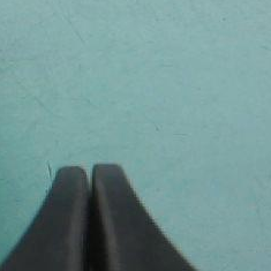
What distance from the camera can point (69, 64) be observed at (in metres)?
0.34

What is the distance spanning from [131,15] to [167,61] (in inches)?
1.70

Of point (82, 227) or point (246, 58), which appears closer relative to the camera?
point (82, 227)

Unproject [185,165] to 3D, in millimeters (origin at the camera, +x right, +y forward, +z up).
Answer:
(26, 306, -15)

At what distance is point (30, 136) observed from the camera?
0.31 metres

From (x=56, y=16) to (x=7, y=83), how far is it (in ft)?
0.20

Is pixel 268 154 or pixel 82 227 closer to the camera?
pixel 82 227

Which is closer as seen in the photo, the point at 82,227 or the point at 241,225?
the point at 82,227

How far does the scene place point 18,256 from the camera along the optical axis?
3.32 inches

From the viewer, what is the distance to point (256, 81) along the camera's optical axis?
1.102ft

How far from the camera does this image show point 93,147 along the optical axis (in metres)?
0.31

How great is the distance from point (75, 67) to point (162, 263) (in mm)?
262

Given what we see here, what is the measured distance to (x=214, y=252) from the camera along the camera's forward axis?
28.3cm

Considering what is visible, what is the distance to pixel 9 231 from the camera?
283 millimetres

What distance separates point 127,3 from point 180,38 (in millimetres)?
45

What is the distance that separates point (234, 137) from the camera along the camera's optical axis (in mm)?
316

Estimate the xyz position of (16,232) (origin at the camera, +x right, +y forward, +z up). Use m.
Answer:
(-0.058, 0.283, -0.047)

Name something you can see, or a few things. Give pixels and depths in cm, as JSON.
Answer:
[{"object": "bare teal-green cover", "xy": [90, 87], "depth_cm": 32.9}]
